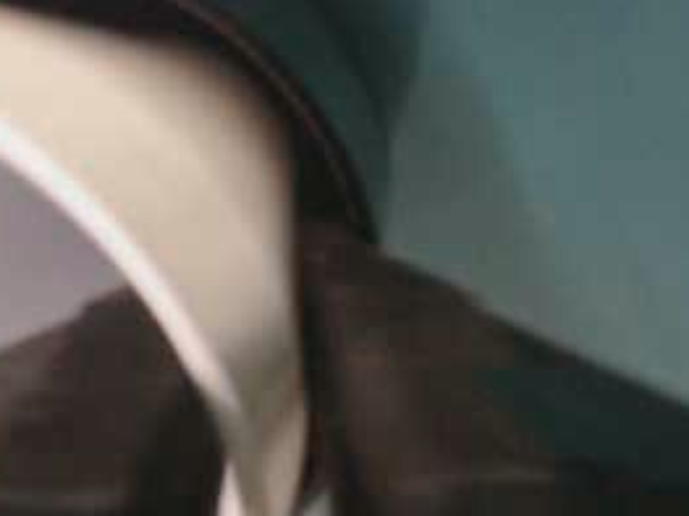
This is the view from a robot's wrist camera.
[INFO] 3D dist the spot at pixel (438, 197) to the spot at pixel (527, 310): 2 cm
[INFO] straight-line distance the spot at pixel (506, 176) to the spot at pixel (438, 155): 1 cm
[INFO] the spot at pixel (438, 155) observed depth: 23 cm
[INFO] the spot at pixel (506, 74) distance to camera: 22 cm
[INFO] the spot at pixel (674, 375) range from camera: 24 cm
[INFO] the spot at pixel (506, 176) z distance from camera: 23 cm
[INFO] camera depth of the spot at pixel (527, 310): 23 cm
[INFO] the spot at pixel (488, 286) z distance from camera: 23 cm
